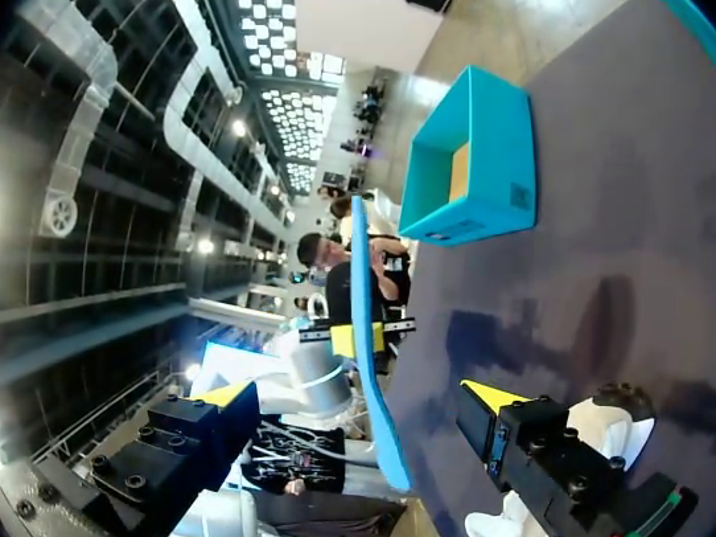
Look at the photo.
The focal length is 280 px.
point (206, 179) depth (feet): 20
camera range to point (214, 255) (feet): 24
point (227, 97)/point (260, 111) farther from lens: point (260, 111)
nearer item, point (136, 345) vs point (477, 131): point (477, 131)
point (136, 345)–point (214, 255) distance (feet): 11
